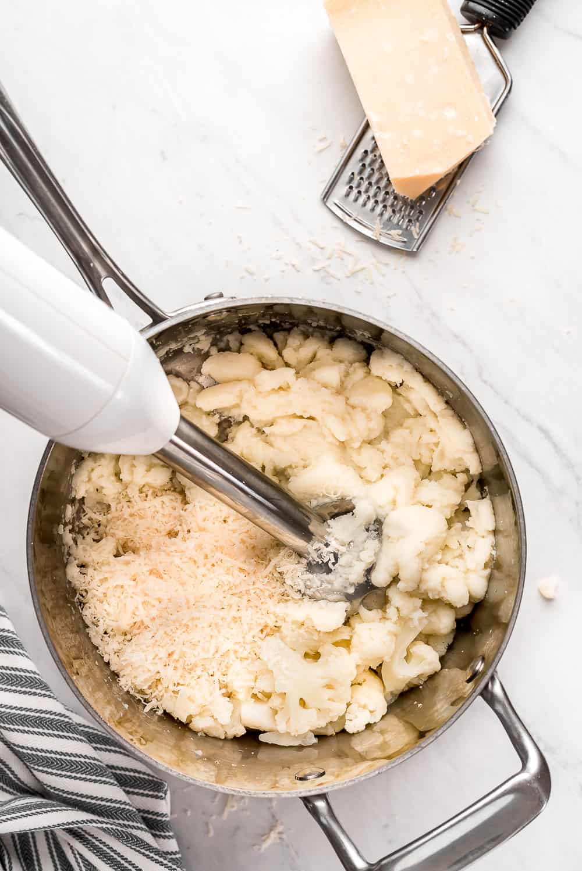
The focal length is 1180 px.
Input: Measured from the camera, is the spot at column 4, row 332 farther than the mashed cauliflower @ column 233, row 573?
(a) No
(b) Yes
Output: (a) No
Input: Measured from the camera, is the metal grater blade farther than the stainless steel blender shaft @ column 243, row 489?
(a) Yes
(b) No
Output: (a) Yes
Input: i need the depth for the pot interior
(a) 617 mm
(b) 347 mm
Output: (a) 617 mm
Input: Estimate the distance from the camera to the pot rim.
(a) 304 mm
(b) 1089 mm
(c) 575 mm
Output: (c) 575 mm
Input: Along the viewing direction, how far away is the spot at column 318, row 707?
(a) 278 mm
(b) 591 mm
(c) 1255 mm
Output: (b) 591 mm
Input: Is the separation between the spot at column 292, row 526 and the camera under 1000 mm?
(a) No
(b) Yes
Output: (b) Yes
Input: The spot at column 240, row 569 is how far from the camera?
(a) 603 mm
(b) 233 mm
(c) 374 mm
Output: (a) 603 mm
